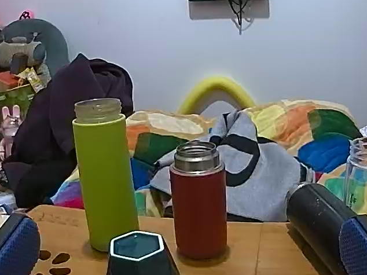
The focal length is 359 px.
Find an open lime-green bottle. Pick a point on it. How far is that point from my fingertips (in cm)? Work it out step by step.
Where the fingertips would meet: pixel (189, 218), depth ≈ 12.9 cm
Open lime-green bottle: pixel (105, 176), depth ≈ 39.5 cm
Forward = object depth − fingertip depth = 39.5 − 12.9 = 26.6 cm
Right of the fingertips ≈ -9.3 cm
Down from the fingertips ≈ 2.8 cm
Distance = √(forward² + right² + down²) = √(26.6² + (-9.3)² + 2.8²) = 28.3 cm
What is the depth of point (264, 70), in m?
1.87
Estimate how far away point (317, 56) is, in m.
1.78
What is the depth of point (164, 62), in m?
1.98
